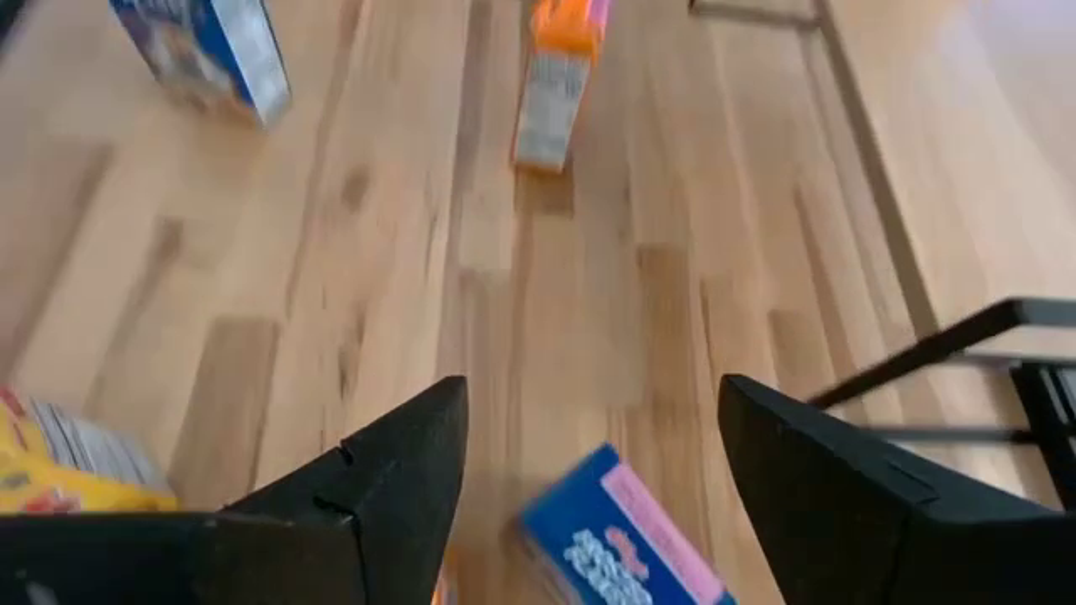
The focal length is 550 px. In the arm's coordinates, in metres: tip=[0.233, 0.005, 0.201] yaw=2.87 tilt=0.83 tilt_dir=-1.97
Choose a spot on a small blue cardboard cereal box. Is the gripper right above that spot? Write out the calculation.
Small blue cardboard cereal box: pixel (596, 518)
Where the gripper would land: (511, 509)
Offset right in the picture ≈ 0.020 m
Offset up in the picture ≈ -0.014 m
Picture right, in the arm's axes = (cos(yaw), sin(yaw)) = (cos(2.87), sin(2.87)) = (-0.963, 0.268)
Picture up, in the arm's axes = (-sin(yaw), cos(yaw)) = (-0.268, -0.963)
Move = offset right × picture right + offset up × picture up = 0.020 × (-0.963, 0.268) + (-0.014) × (-0.268, -0.963) = (-0.016, 0.019) m
Target = tip + move = (0.233, 0.005) + (-0.016, 0.019) = (0.217, 0.024) m
Distance to move = √((-0.016)² + 0.019²) = 0.025 m
Lined up (within 0.02 m)? 0.025 ≥ 0.02, so no
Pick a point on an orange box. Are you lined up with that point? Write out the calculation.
Orange box: pixel (559, 42)
Where the gripper would land: (511, 509)
Offset right in the picture ≈ 0.009 m
Offset up in the picture ≈ 0.234 m
Picture right, in the arm's axes = (cos(yaw), sin(yaw)) = (cos(2.87), sin(2.87)) = (-0.963, 0.268)
Picture up, in the arm's axes = (-sin(yaw), cos(yaw)) = (-0.268, -0.963)
Move = offset right × picture right + offset up × picture up = 0.009 × (-0.963, 0.268) + 0.234 × (-0.268, -0.963) = (-0.071, -0.223) m
Target = tip + move = (0.233, 0.005) + (-0.071, -0.223) = (0.162, -0.218) m
Distance to move = √((-0.071)² + (-0.223)²) = 0.234 m
Lined up (within 0.02 m)? 0.234 ≥ 0.02, so no
